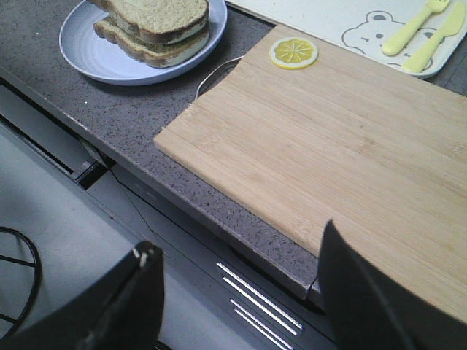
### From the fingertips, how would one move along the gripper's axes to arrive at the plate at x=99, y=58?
left by 18.3 cm, up by 3.6 cm, forward by 40.7 cm

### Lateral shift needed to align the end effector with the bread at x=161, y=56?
left by 9.3 cm

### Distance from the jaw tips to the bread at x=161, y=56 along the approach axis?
about 37.1 cm

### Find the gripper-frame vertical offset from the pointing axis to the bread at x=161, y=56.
up by 4.2 cm

